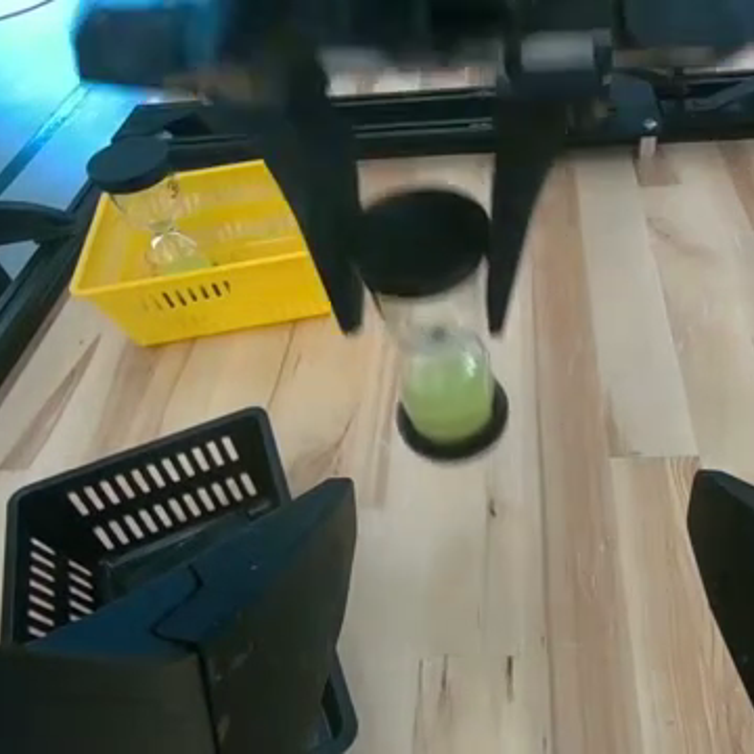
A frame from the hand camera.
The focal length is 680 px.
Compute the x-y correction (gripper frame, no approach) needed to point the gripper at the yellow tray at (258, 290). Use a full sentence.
The gripper should go 5.3 in to the left and 1.1 in down.
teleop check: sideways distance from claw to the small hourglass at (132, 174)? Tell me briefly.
Looks like 7.7 in to the left.
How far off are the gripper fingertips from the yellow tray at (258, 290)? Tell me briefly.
12.8 in.
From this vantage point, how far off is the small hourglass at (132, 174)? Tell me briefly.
The small hourglass at (132, 174) sits about 14.5 in away.
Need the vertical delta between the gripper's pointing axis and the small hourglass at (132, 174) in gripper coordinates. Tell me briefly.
Should be 1.5 in up.
